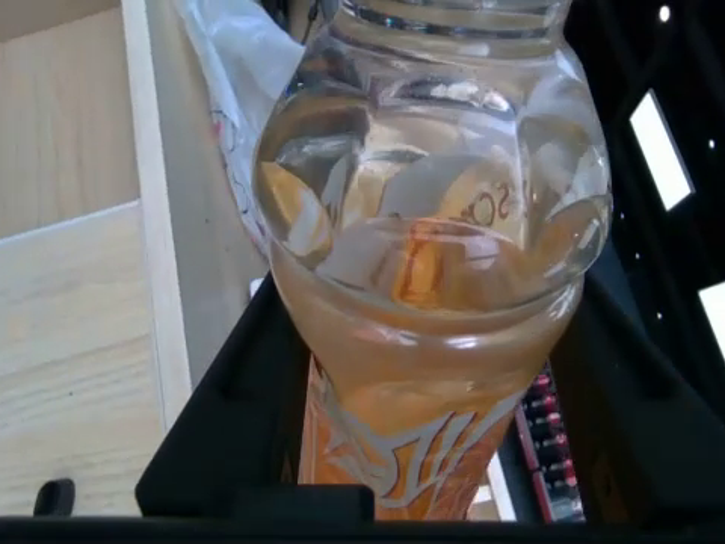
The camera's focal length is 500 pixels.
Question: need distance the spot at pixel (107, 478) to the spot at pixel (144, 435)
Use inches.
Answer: 1.1 in

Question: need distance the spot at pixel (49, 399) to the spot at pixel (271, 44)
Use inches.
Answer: 17.1 in

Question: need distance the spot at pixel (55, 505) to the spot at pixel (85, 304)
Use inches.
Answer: 4.0 in

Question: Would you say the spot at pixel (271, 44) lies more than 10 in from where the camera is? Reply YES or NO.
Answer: YES

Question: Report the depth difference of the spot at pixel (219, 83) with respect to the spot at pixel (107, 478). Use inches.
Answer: 4.9 in

